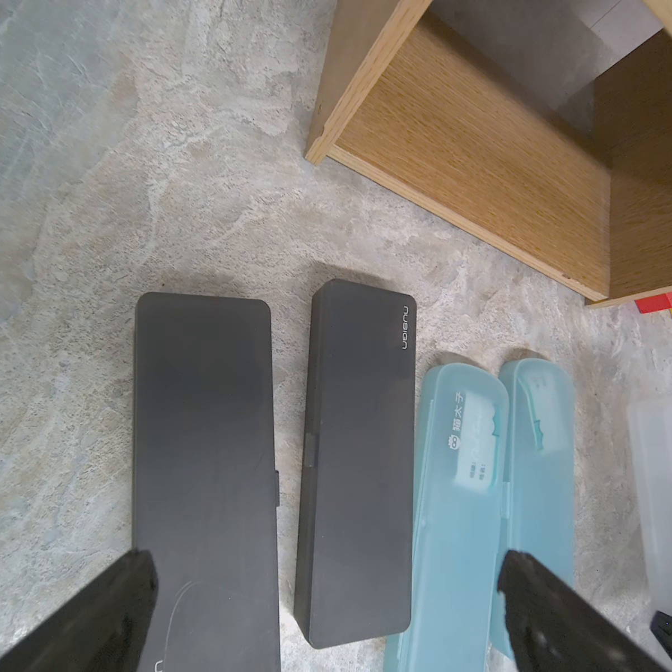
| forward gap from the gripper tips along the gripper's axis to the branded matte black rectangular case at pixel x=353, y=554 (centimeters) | 8.2 |
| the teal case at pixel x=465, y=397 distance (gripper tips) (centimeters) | 20.4 |
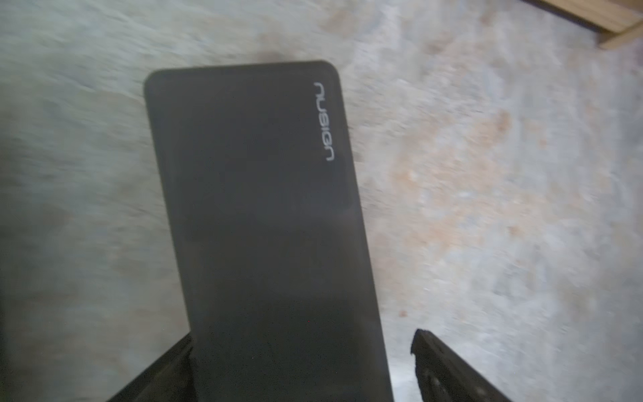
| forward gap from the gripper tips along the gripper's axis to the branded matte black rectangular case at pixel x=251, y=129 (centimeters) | 2.5 |
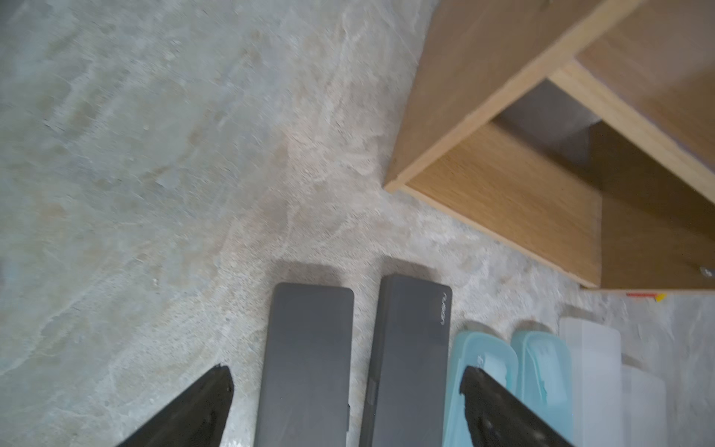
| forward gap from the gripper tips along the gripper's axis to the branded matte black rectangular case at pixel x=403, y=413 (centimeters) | 6.3 |
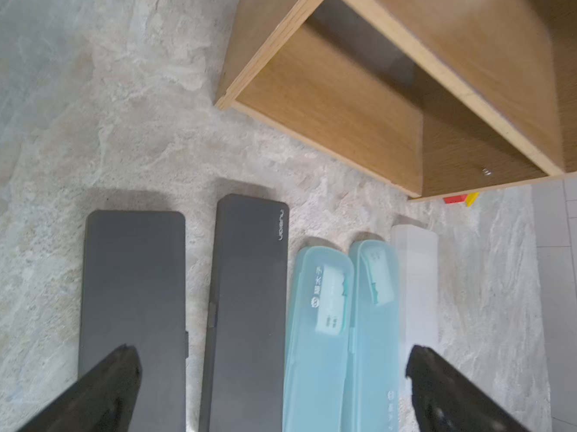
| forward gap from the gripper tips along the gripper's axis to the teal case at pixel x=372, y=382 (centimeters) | 13.6 |
